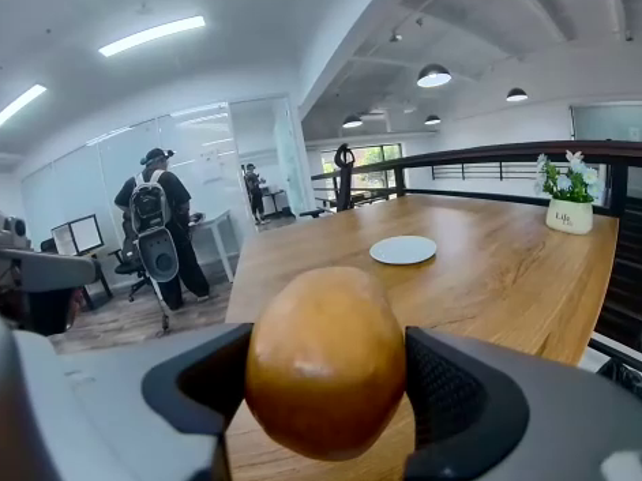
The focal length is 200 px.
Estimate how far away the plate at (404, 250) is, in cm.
46.7
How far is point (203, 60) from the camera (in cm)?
237.1
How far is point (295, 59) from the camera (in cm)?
281.5
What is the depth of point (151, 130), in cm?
238.1
